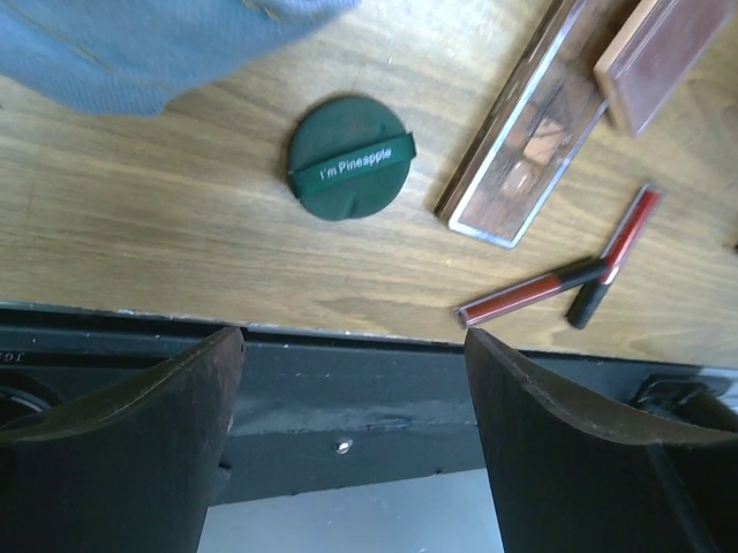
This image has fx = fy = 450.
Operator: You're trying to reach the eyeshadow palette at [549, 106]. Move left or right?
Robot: Right.
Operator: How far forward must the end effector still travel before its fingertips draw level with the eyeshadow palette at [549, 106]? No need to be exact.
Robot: 10 centimeters.
